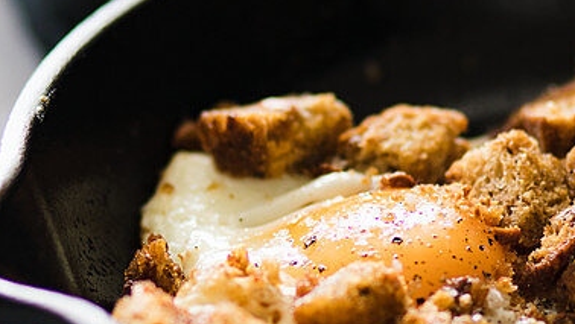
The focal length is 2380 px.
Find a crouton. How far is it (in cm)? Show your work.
Location: (274, 133)
Endpoints: (203, 145), (352, 120)
Apparent size = sqrt((352 - 203)**2 + (145 - 120)**2) = 151 px
Real size ~ 3.1 cm
Distance from the camera = focal length * real size / apparent size = 2380 * 3.1 / 151 = 48.9 cm
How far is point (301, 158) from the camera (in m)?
0.50
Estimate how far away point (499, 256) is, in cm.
47.6
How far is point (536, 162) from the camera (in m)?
0.49
